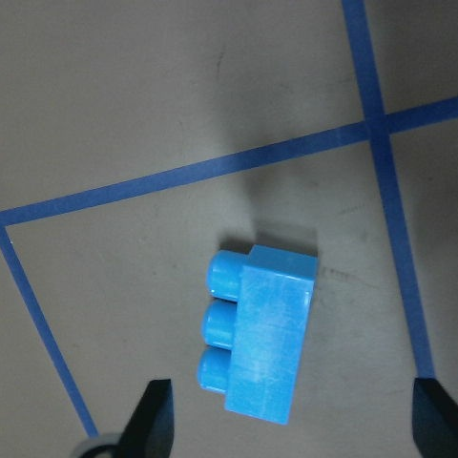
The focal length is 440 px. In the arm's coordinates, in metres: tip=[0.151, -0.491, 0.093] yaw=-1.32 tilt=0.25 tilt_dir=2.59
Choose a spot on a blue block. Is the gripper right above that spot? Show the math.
Blue block: at (255, 334)
Going straight down, the gripper lands at: (310, 305)
Gap right in the image ~ -0.030 m
Gap up in the image ~ -0.020 m
Image right, in the arm's axes = (cos(yaw), sin(yaw)) = (cos(-1.32), sin(-1.32)) = (0.248, -0.969)
Image up, in the arm's axes = (-sin(yaw), cos(yaw)) = (0.969, 0.248)
Move = gap right * image right + gap up * image up = -0.030 * (0.248, -0.969) + (-0.020) * (0.969, 0.248) = (-0.027, 0.024) m
New position = tip + move = (0.151, -0.491) + (-0.027, 0.024) = (0.124, -0.467) m
Length of the move = sqrt((-0.027)**2 + 0.024**2) = 0.036 m
Lined up (within 0.02 m)? 0.036 >= 0.02, so no
